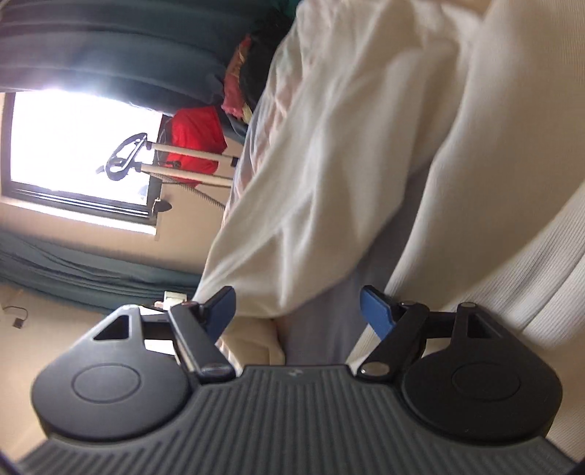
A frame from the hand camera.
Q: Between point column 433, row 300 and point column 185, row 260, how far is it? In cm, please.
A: 191.1 centimetres.
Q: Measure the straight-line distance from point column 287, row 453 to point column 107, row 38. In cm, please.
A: 168.1 centimetres.
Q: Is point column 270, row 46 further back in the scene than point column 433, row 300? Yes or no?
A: Yes.
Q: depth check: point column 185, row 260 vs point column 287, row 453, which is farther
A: Point column 185, row 260.
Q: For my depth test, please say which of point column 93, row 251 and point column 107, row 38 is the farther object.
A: Point column 93, row 251.
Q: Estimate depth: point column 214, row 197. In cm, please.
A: 162.7 centimetres.
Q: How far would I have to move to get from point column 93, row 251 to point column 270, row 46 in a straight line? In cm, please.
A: 176.2 centimetres.
